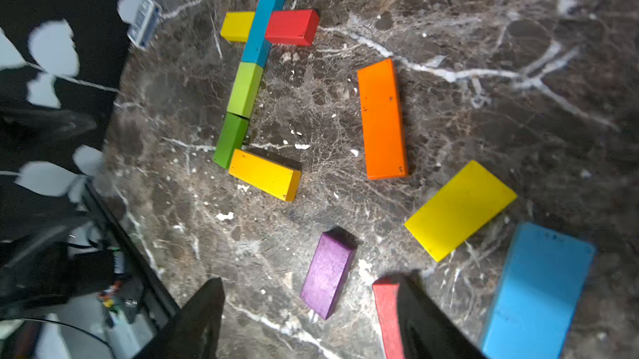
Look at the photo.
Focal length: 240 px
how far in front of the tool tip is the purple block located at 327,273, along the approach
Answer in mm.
71
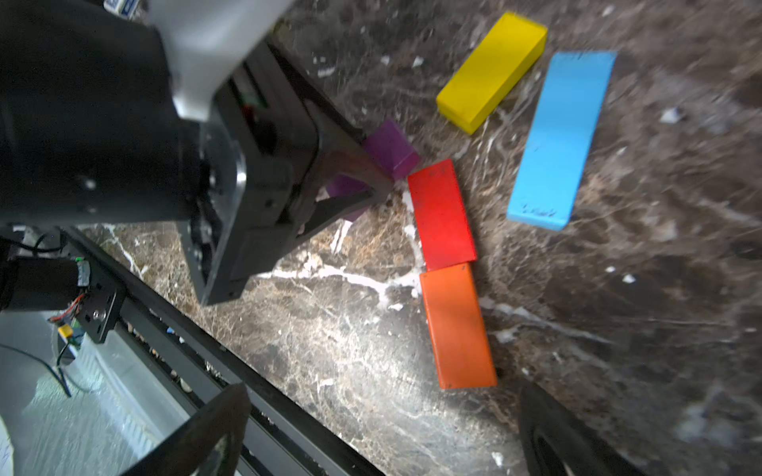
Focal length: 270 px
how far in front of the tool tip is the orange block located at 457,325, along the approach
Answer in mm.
51
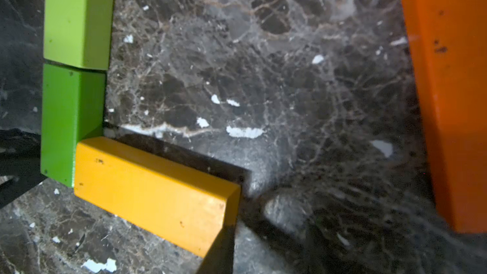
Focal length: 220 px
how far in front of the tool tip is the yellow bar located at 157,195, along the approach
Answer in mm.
12
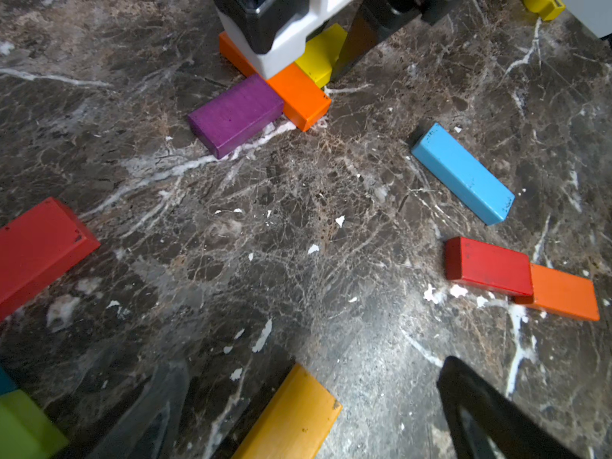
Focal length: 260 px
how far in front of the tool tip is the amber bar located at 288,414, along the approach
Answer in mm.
12
